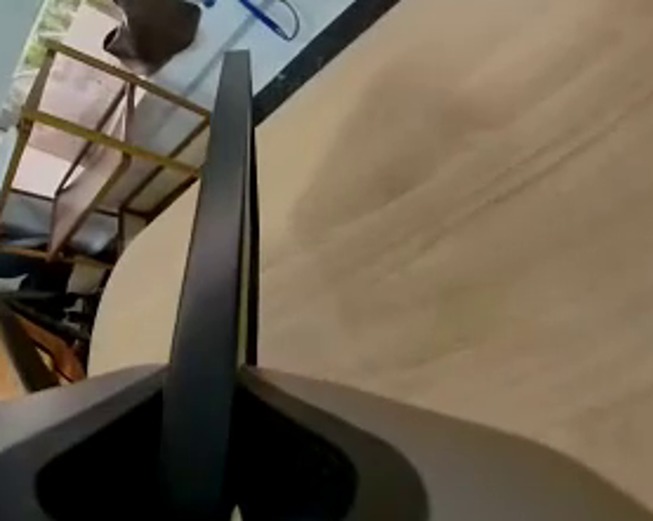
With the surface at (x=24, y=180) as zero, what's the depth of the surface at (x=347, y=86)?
-61.5cm.
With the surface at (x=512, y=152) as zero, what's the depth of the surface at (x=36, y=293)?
66.6cm.
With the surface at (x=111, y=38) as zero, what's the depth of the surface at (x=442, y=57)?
-40.5cm.
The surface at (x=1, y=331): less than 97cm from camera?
Yep.
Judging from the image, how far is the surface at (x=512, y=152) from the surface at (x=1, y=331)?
78.3cm.
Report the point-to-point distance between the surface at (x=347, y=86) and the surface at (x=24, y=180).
123.8cm.
